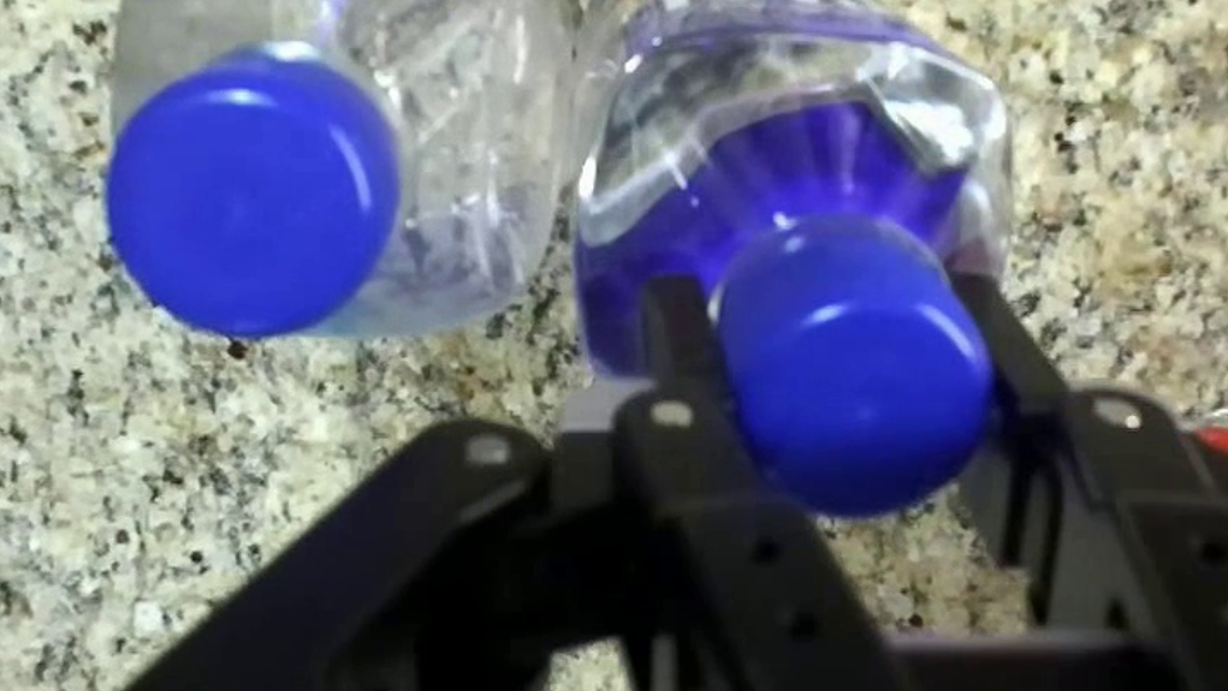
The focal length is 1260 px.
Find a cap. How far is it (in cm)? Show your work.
Pixel: (253, 183)
Opposite edges: (107, 174), (395, 215)
Size in the image = √((395 − 107)² + (215 − 174)²) = 291 px
Real size ≈ 2.9 cm
Depth = focal length × real size / size in the image = 1260 × 2.9 / 291 = 12.6 cm
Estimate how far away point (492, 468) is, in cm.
11.6
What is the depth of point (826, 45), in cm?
17.8
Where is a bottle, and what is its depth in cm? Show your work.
Pixel: (795, 174)
Opposite edges: (573, 214), (1006, 236)
Size in the image = √((1006 − 573)² + (236 − 214)²) = 434 px
Real size ≈ 6.2 cm
Depth = focal length × real size / size in the image = 1260 × 6.2 / 434 = 18.0 cm
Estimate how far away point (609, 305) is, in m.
0.178
